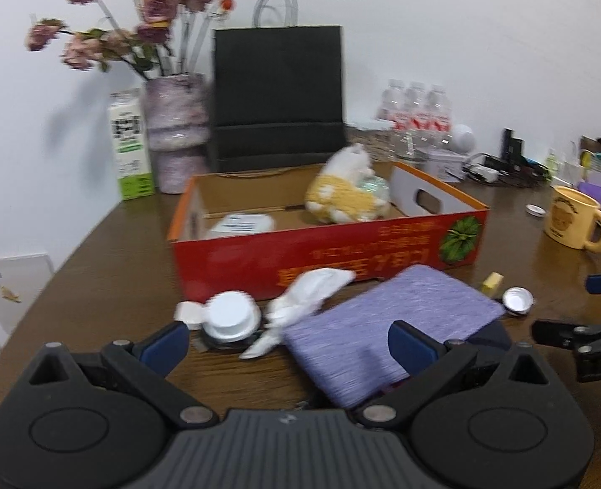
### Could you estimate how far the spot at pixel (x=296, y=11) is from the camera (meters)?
It's about 0.56 m away.

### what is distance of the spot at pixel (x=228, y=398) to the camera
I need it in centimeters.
I'd say 19 cm.

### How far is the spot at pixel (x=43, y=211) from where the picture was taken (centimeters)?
It's about 65 cm away.

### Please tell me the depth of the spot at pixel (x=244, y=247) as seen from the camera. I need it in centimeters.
That's 25 cm.

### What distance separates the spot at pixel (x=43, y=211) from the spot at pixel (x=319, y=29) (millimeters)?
~831 mm

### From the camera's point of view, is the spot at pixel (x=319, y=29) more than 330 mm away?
yes

